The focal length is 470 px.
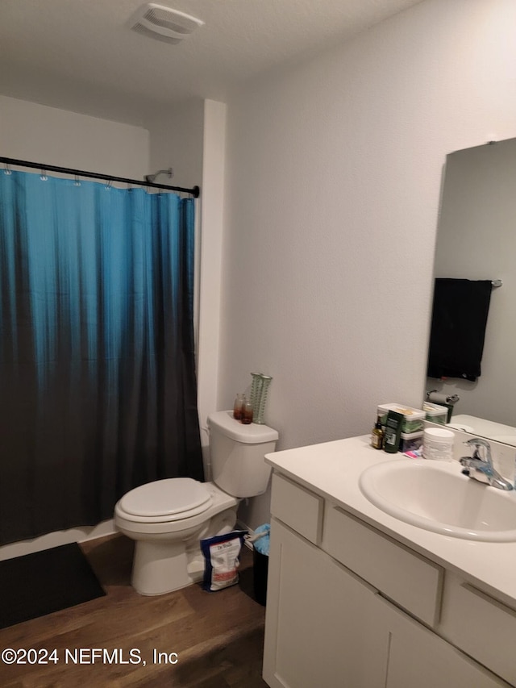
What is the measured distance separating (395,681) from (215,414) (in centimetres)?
148

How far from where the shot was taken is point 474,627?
0.91m

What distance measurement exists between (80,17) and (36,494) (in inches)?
82.2

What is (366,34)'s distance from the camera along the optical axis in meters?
1.75

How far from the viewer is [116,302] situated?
2379 mm

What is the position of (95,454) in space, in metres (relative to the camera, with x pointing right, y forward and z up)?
(-0.84, 2.42, -0.57)

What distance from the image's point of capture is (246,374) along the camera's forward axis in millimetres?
2512

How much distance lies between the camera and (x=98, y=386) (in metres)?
2.38

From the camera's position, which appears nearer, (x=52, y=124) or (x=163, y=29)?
(x=163, y=29)

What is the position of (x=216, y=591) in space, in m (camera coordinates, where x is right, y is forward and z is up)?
(-0.19, 2.11, -1.12)

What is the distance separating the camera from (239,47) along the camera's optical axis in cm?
195

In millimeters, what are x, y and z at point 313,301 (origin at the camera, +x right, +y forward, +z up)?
(241, 2033, 187)

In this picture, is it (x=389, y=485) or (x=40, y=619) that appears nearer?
(x=389, y=485)

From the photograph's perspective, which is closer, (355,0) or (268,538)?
(355,0)

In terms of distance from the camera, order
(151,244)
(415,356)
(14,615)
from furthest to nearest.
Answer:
(151,244) → (14,615) → (415,356)

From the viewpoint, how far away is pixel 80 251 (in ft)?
7.41

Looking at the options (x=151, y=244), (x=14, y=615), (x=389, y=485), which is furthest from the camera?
(x=151, y=244)

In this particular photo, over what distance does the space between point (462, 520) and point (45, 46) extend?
8.00 feet

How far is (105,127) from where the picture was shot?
2943mm

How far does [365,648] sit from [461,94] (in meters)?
1.60

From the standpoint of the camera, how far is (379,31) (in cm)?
170

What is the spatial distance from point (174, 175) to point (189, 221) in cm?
44

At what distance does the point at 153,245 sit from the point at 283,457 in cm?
148
